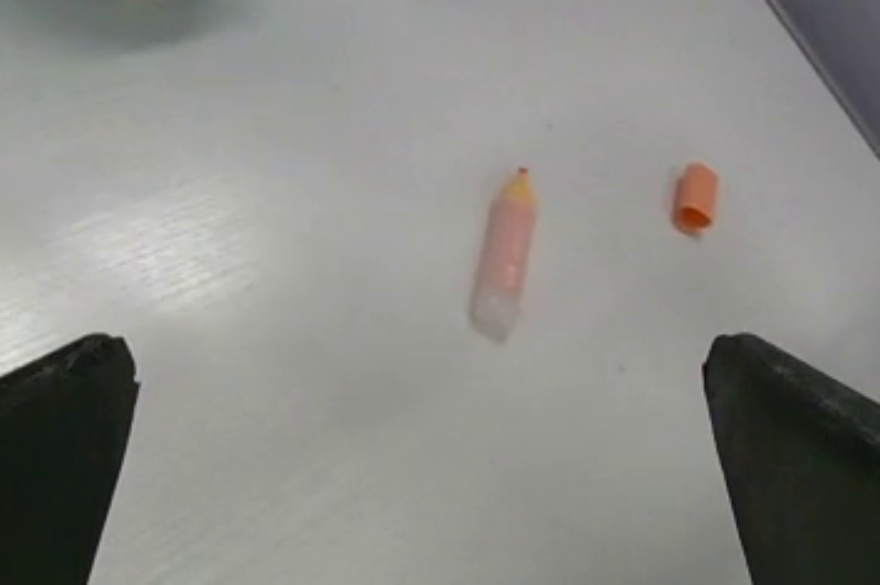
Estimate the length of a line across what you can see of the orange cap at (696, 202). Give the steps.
Actual size ≈ 4.6 cm
Endpoints: (696, 164), (696, 234)
Size in the image = 234 - 164 = 70 px
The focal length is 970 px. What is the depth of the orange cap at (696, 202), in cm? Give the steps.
Distance = focal length * actual size / size in the image = 970 * 4.6 / 70 = 63.7 cm
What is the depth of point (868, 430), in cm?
10.0
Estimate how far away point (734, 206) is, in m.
0.643
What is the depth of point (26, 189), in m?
0.400
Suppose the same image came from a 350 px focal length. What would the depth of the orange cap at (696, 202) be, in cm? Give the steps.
Distance = focal length * actual size / size in the image = 350 * 4.6 / 70 = 23.0 cm
